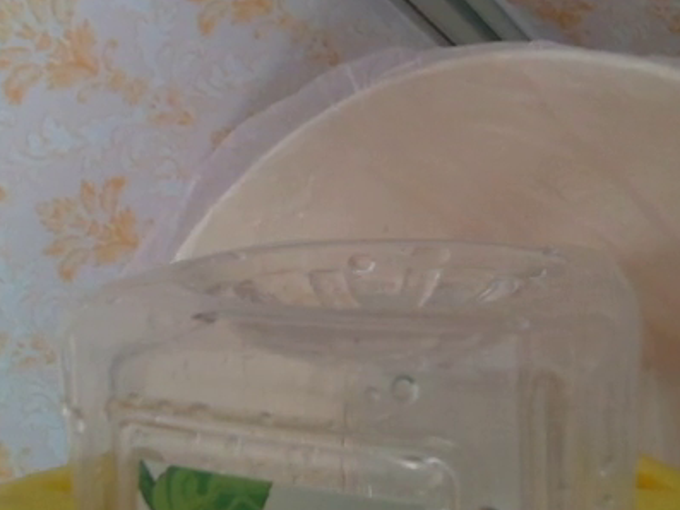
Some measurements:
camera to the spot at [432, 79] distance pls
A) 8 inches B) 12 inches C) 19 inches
A
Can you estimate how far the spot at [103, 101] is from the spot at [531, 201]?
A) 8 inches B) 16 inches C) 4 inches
A
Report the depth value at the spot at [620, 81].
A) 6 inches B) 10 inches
A
